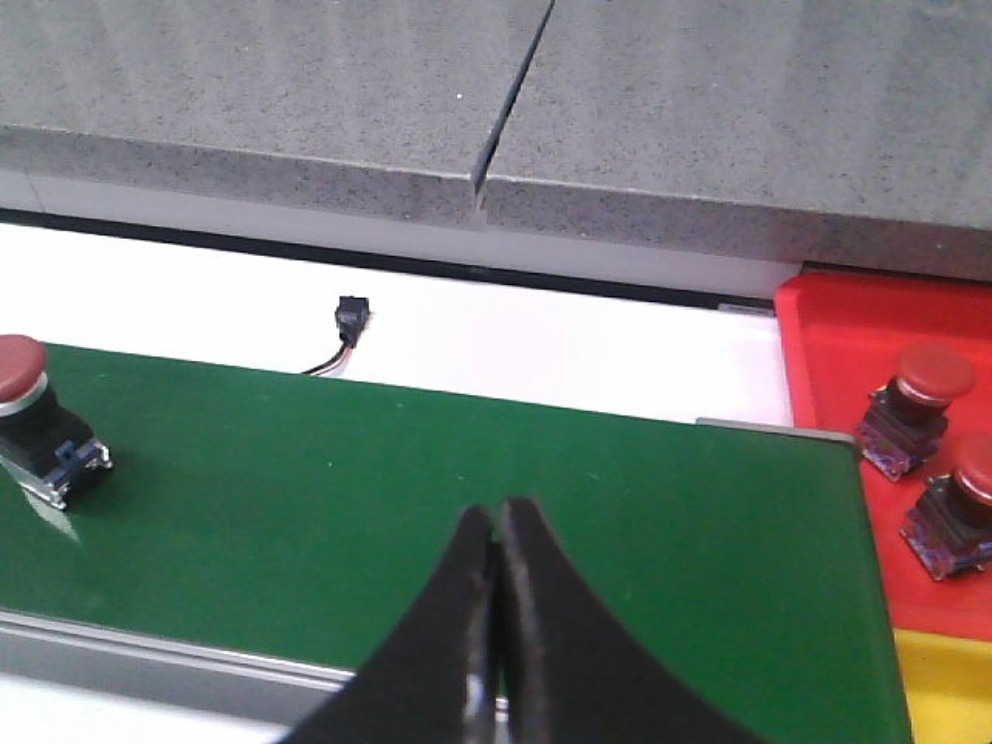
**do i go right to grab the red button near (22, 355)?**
No

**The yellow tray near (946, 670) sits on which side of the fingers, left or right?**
Right

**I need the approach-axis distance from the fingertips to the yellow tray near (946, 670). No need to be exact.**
0.18m

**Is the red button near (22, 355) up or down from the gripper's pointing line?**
Down

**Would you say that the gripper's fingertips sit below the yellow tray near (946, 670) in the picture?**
No

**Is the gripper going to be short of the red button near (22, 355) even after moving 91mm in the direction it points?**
Yes

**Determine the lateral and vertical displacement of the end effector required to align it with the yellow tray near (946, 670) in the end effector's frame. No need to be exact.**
Right by 0.20m; down by 0.18m

